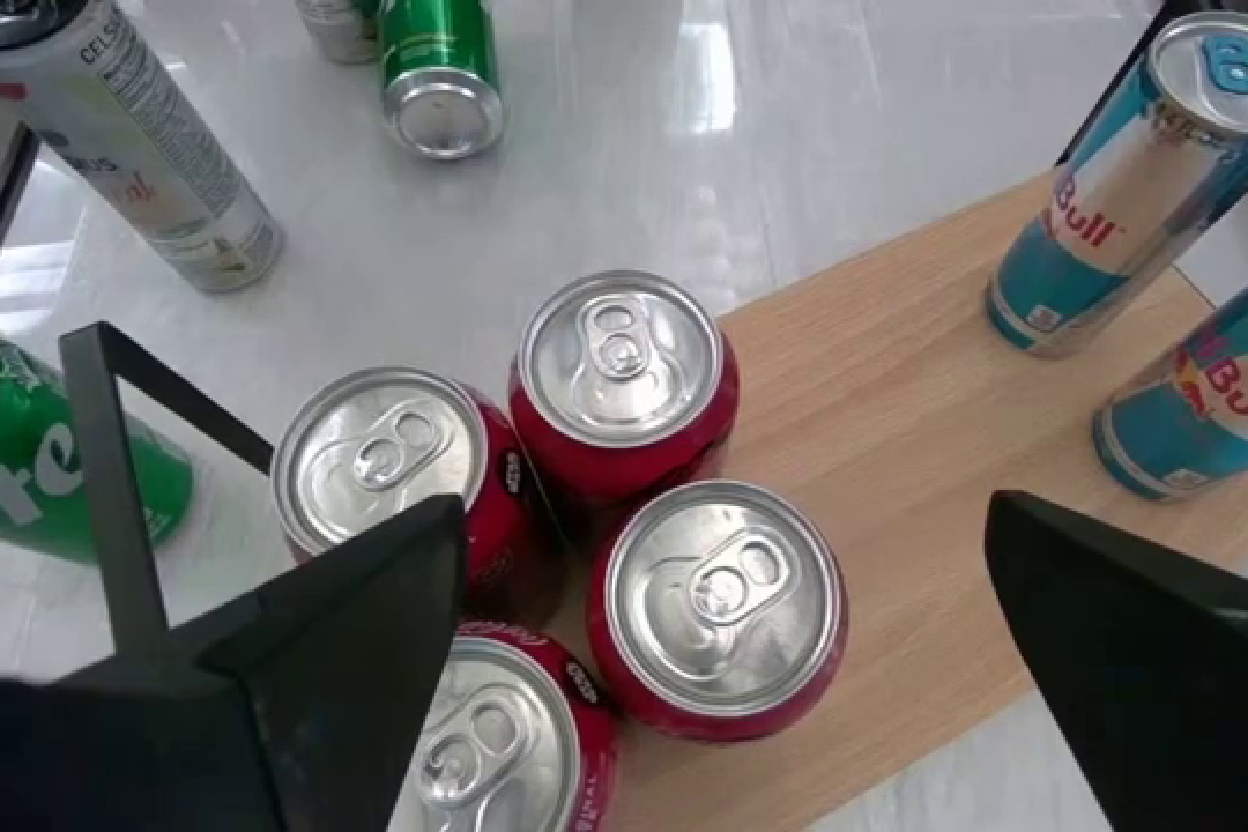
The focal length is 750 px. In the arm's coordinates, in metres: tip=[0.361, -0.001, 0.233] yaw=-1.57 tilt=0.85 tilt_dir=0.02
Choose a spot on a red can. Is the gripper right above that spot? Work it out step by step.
Red can: at (715, 585)
Spot straight below the gripper: (713, 643)
Error right in the image ~ 0.001 m
Error up in the image ~ 0.013 m
Image right, in the arm's axes = (cos(yaw), sin(yaw)) = (cos(-1.57), sin(-1.57)) = (0.001, -1.000)
Image up, in the arm's axes = (-sin(yaw), cos(yaw)) = (1.000, 0.001)
Move = error right * image right + error up * image up = 0.001 * (0.001, -1.000) + 0.013 * (1.000, 0.001) = (0.013, -0.001) m
Target = tip + move = (0.361, -0.001) + (0.013, -0.001) = (0.374, -0.002) m
Length of the move = sqrt(0.013**2 + (-0.001)**2) = 0.013 m
Lined up (within 0.02 m)? 0.013 < 0.02, so yes
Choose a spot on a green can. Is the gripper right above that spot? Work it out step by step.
Green can: at (442, 100)
Spot straight below the gripper: (713, 643)
Error right in the image ~ -0.132 m
Error up in the image ~ 0.301 m
Image right, in the arm's axes = (cos(yaw), sin(yaw)) = (cos(-1.57), sin(-1.57)) = (0.001, -1.000)
Image up, in the arm's axes = (-sin(yaw), cos(yaw)) = (1.000, 0.001)
Move = error right * image right + error up * image up = -0.132 * (0.001, -1.000) + 0.301 * (1.000, 0.001) = (0.301, 0.132) m
Target = tip + move = (0.361, -0.001) + (0.301, 0.132) = (0.662, 0.131) m
Length of the move = sqrt(0.301**2 + 0.132**2) = 0.329 m
Lined up (within 0.02 m)? 0.329 >= 0.02, so no
